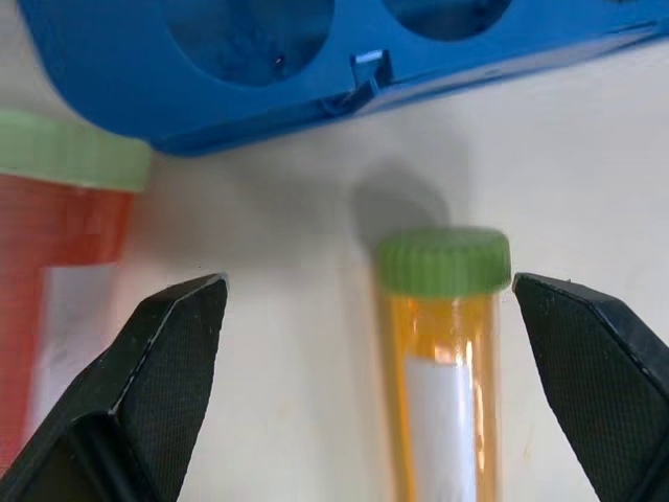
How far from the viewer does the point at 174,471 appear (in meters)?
0.07

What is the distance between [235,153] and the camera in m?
0.11

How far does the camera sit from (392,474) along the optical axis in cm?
13.0

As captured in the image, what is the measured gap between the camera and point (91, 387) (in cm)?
5.9

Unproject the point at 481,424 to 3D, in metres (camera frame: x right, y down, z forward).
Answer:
(0.042, 0.048, 0.116)

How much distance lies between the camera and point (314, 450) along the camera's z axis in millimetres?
125

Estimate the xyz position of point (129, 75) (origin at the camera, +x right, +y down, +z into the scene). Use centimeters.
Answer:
(-3.2, -2.8, 6.3)

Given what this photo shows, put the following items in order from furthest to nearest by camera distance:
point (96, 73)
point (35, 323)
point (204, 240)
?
1. point (204, 240)
2. point (35, 323)
3. point (96, 73)

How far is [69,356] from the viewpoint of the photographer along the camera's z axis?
0.300ft

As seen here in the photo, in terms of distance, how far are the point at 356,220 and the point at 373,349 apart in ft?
0.13

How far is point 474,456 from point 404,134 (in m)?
0.09

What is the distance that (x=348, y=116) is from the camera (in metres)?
0.10

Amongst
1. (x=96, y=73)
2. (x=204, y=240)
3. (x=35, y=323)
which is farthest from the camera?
(x=204, y=240)

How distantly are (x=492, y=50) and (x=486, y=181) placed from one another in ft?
0.17

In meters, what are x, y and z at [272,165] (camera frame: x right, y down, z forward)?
(-0.017, -0.024, 0.110)

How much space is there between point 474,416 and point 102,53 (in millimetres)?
118

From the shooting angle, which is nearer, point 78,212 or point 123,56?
point 123,56

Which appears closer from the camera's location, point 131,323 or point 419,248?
point 131,323

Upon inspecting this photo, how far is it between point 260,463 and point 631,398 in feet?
0.33

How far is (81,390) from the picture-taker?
5.9 centimetres

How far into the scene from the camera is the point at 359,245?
118 mm

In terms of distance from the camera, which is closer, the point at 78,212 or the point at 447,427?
the point at 78,212
